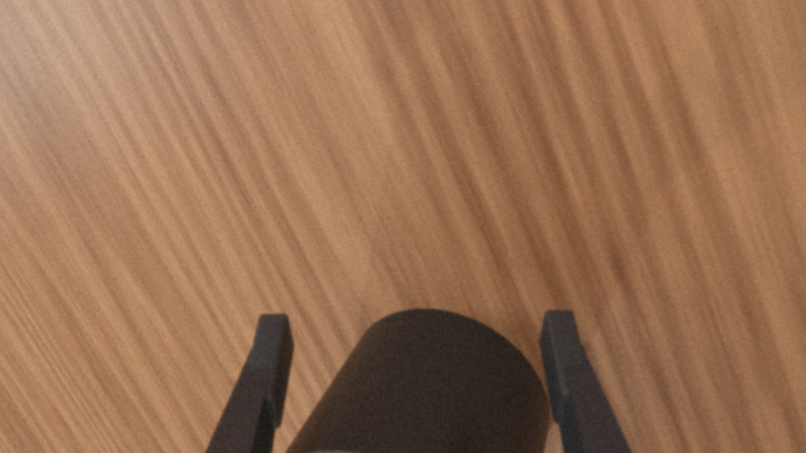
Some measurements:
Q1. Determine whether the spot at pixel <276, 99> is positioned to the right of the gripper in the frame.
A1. No

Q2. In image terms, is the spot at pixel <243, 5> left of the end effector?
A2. Yes

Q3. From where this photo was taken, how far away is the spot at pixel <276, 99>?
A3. 5.7 in

